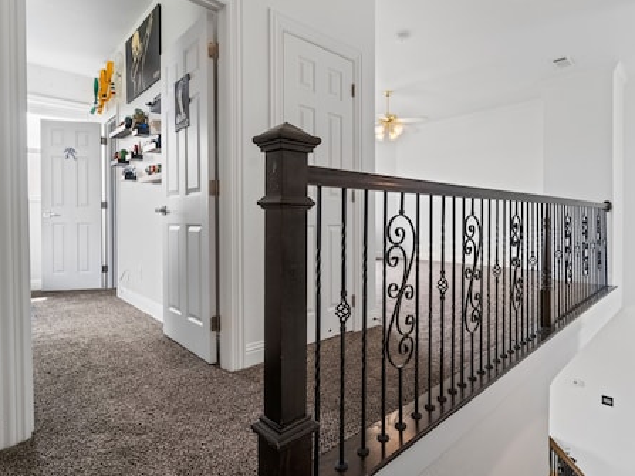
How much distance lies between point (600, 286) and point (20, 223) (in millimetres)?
4976

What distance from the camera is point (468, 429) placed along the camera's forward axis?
1.82 m

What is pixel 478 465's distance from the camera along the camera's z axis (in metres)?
2.06

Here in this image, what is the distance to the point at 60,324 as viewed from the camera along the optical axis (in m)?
3.41

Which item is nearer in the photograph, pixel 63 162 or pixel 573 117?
pixel 573 117

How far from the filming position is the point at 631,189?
4.48m

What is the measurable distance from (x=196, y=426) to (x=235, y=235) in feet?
3.05

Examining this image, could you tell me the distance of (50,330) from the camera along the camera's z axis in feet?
10.6

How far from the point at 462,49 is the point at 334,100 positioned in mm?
2285

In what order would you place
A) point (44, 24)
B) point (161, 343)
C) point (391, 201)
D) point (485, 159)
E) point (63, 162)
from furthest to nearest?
point (391, 201)
point (485, 159)
point (63, 162)
point (44, 24)
point (161, 343)

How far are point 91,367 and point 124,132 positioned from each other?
2.50 m

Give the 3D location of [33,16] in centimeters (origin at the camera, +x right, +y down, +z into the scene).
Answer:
(-239, -192, 367)

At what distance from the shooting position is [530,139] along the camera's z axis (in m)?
5.56

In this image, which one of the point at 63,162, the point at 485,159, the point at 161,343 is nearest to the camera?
the point at 161,343

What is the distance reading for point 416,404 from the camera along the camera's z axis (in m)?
1.58

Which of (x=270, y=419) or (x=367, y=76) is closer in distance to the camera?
(x=270, y=419)

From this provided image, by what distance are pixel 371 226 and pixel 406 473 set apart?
1.85 meters

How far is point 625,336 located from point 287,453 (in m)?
5.36

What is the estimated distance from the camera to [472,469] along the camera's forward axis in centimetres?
203

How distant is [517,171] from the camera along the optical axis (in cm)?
573

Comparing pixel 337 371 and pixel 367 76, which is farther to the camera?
pixel 367 76

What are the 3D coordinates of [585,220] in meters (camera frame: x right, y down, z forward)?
(2.73, -0.17, 3.64)

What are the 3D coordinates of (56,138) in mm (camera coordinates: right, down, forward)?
(-3053, -1204, 5121)
